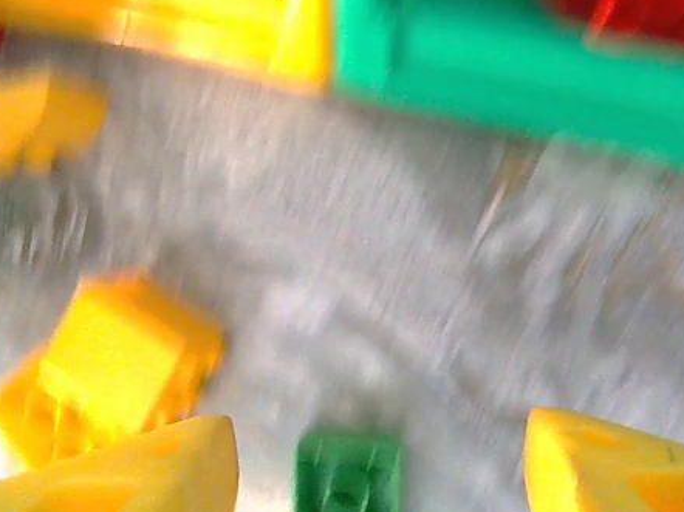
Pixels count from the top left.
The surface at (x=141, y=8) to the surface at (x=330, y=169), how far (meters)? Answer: 0.074 m
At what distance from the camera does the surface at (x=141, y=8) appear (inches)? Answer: 6.7 in
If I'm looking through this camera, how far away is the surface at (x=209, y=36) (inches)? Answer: 6.7 in
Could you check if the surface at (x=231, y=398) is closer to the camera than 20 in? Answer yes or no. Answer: yes
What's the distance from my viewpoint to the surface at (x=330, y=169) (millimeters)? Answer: 201 mm
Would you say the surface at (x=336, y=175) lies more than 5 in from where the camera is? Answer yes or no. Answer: yes
